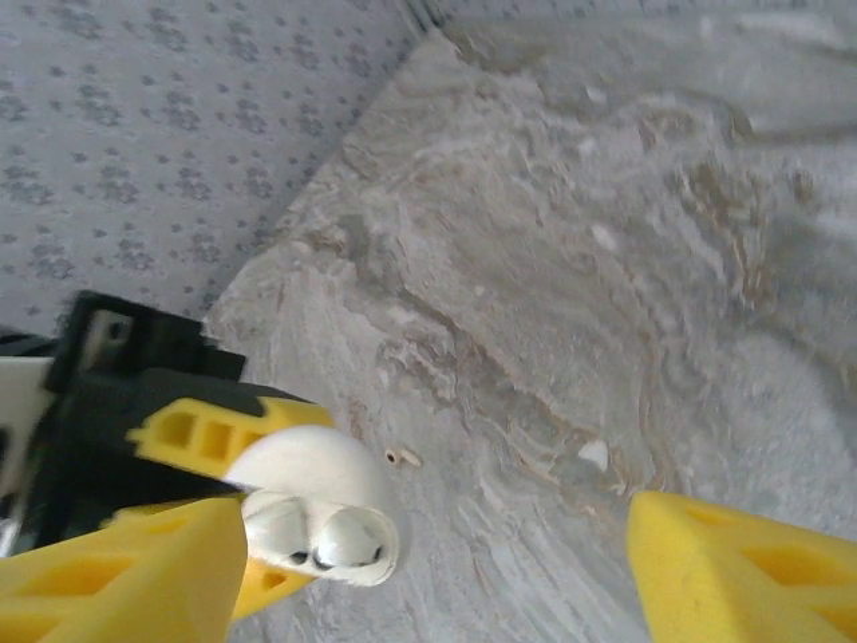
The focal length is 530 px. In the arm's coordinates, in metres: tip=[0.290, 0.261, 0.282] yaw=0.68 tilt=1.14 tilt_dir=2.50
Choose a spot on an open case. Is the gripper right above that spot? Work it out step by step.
Open case: pixel (320, 516)
Spot straight below the gripper: (669, 635)
Gap right in the picture ≈ -0.044 m
Gap up in the picture ≈ 0.011 m
Picture right, in the arm's axes = (cos(yaw), sin(yaw)) = (cos(0.68), sin(0.68)) = (0.778, 0.629)
Picture up, in the arm's axes = (-sin(yaw), cos(yaw)) = (-0.629, 0.778)
Move = gap right · picture right + gap up · picture up = -0.044 · (0.778, 0.629) + 0.011 · (-0.629, 0.778) = (-0.041, -0.019) m
Target = tip + move = (0.290, 0.261) + (-0.041, -0.019) = (0.249, 0.242) m
Distance to move = √((-0.041)² + (-0.019)²) = 0.045 m
Lined up (within 0.02 m)? 0.045 ≥ 0.02, so no
